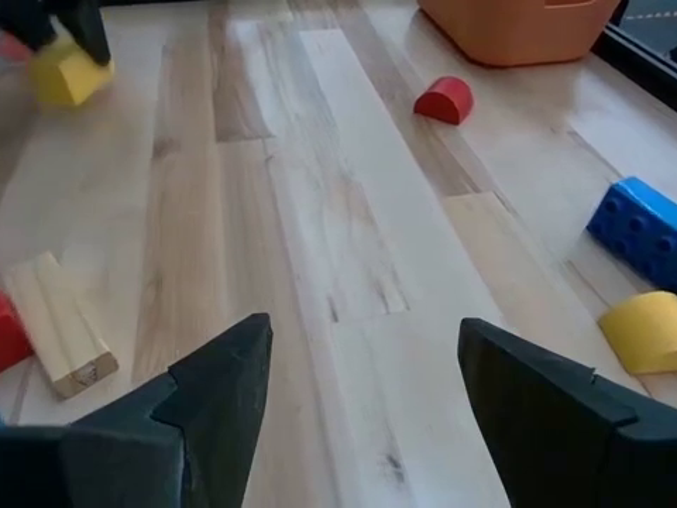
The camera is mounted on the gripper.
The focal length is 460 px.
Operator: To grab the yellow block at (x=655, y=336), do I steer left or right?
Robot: Confirmed: right.
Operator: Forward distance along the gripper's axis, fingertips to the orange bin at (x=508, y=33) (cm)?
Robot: The orange bin at (x=508, y=33) is 32.2cm ahead.
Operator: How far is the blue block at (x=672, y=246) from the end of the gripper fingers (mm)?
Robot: 198mm in a straight line.
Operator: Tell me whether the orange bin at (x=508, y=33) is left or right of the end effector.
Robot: Looks like right.
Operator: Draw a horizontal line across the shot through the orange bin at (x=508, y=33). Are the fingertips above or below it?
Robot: In the shot, the fingertips are below the orange bin at (x=508, y=33).
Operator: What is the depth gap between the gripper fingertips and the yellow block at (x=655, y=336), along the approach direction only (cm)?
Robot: 7.8cm from the fingertips.
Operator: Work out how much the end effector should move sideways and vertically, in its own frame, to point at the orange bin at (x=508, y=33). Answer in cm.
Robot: Shift 13.9cm right and 9.7cm up.
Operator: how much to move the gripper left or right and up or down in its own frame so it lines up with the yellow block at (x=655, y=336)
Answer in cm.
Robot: It's 13.3cm right and 4.6cm down.
